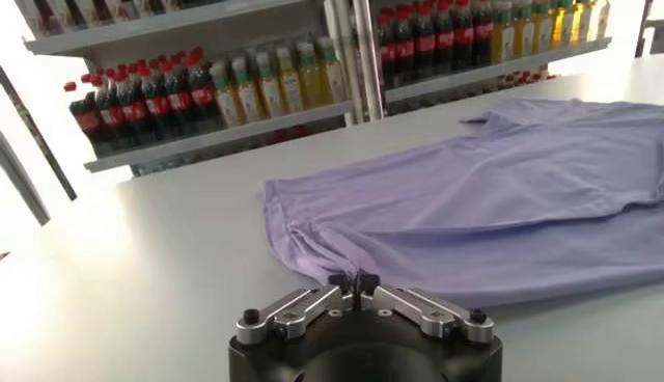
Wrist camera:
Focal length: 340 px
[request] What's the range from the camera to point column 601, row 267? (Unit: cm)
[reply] About 25.3 centimetres from the camera.
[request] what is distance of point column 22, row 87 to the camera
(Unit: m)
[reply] Approximately 1.496 metres.
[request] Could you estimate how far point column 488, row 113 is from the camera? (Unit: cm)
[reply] About 56.8 centimetres.
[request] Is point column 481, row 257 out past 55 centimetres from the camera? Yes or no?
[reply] No
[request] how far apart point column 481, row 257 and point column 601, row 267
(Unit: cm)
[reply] About 8.3 centimetres, straight-line.
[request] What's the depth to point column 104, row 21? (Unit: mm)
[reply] About 979 millimetres.
